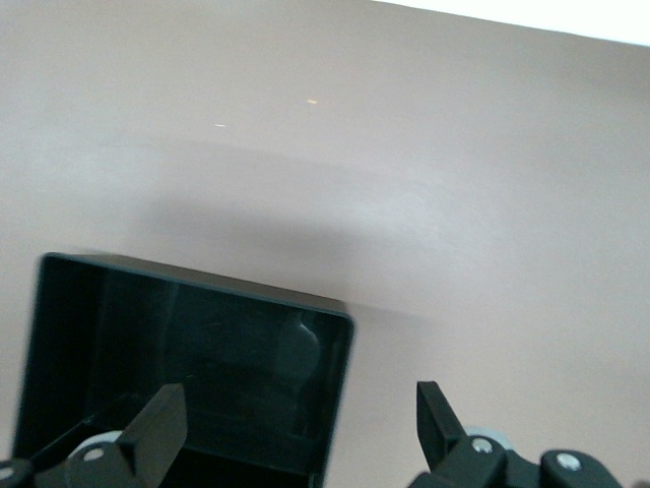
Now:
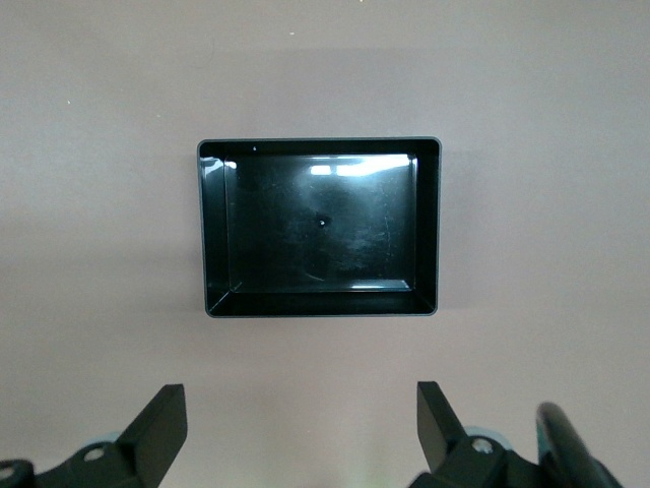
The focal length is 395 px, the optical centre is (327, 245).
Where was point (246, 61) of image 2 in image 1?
[155, 148]
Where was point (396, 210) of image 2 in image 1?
[304, 369]
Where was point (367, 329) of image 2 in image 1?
out of view
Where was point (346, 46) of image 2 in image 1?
[278, 153]
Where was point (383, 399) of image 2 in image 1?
out of view
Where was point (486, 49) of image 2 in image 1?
[455, 190]
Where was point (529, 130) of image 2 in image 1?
[494, 303]
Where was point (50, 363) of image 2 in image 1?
out of view
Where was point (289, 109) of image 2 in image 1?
[196, 215]
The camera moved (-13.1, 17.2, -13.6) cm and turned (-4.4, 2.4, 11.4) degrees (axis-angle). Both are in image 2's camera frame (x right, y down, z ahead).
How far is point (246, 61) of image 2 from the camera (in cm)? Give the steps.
In image 1: (155, 148)
Lens distortion: small
Corrected for the turn = (155, 148) rotated by (4.4, -2.4, -11.4) degrees = (112, 152)
Disparity in x = 112 - 246 = -134 px
Pixels from centre = 112 - 327 = -215 px
Depth = (focal length × move right - pixels from centre × move ahead) / disparity = (395 × (-13.1) - (-215) × (-13.6)) / (-134) = (-5174.5 - 2924) / (-134) = -8098.5 / (-134) = 60.4 cm
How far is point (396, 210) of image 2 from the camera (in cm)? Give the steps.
In image 1: (304, 369)
Lens distortion: small
Corrected for the turn = (304, 369) rotated by (4.4, -2.4, -11.4) degrees = (310, 340)
Disparity in y = 340 - 210 = 130 px
Pixels from centre = 340 - 245 = 95 px
Depth = (focal length × move down - pixels from centre × move ahead) / disparity = (395 × 17.2 - 95 × (-13.6)) / 130 = (6794 - (-1292)) / 130 = 8086 / 130 = 62.2 cm
